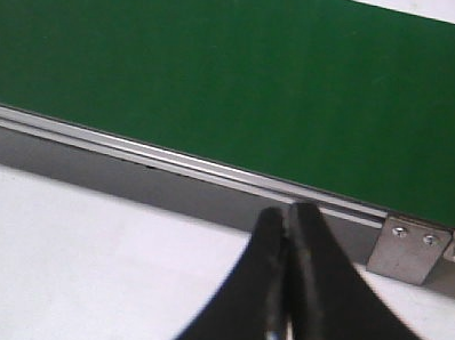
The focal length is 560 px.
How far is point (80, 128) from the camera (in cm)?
30.4
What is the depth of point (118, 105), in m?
0.313
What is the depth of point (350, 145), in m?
0.307
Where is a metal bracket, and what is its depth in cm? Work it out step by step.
Position in the image: (409, 247)
Opposite edges: (377, 240), (437, 260)
Span in the image = √((437 − 377)² + (260 − 240)²) = 63 px
Physical span ≈ 3.3 cm
Depth = focal length × physical span / span in the image = 560 × 3.3 / 63 = 29.3 cm
